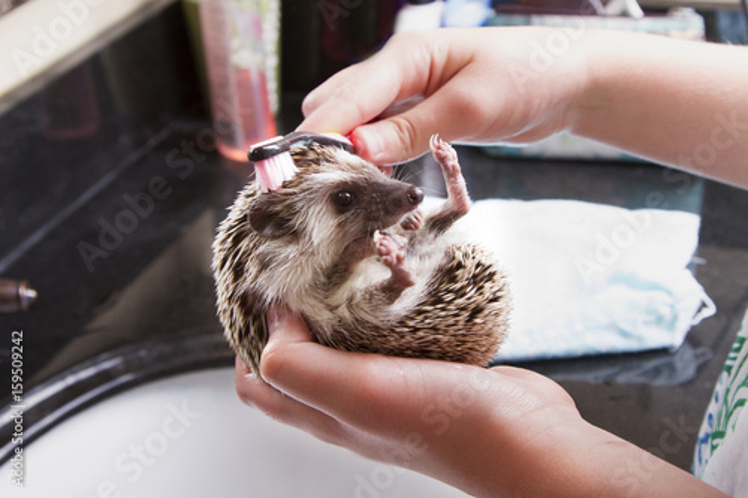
1. Does a 17cm opening suffice to grasp the hedgehog across its width? Reply YES or NO.
YES.
2. how far apart the toothbrush seen at <281, 159> and the folded towel seen at <593, 275>
No need to be exact. Tell me briefly.
Looks like 25cm.
3. Please tell me whether the folded towel seen at <593, 275> or the toothbrush is farther from the camera. Tell me briefly.
Farther: the folded towel
4. what is distance of the hedgehog to the camera
No need to be exact. Tell me briefly.
48cm or so.
